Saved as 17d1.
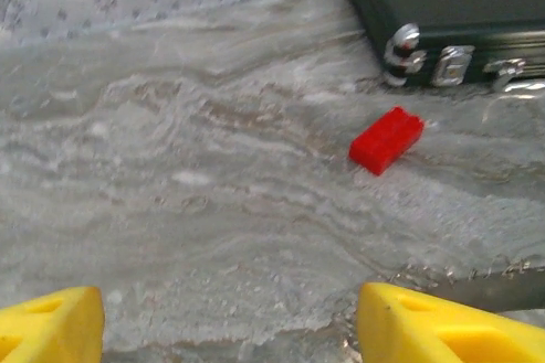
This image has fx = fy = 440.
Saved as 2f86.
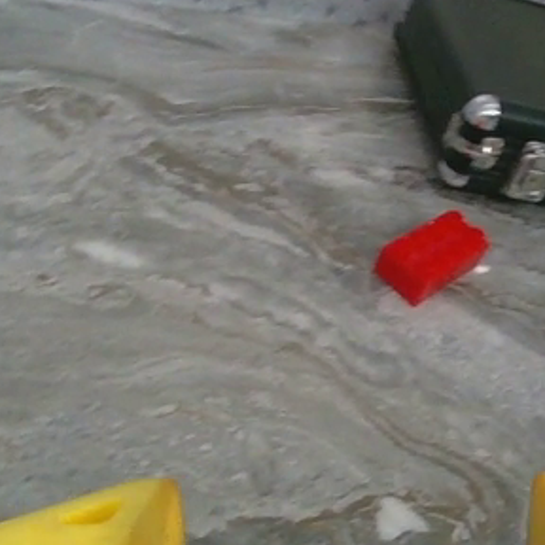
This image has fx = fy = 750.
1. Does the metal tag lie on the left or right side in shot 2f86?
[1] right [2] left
[1] right
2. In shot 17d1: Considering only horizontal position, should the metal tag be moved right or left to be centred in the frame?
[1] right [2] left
[2] left
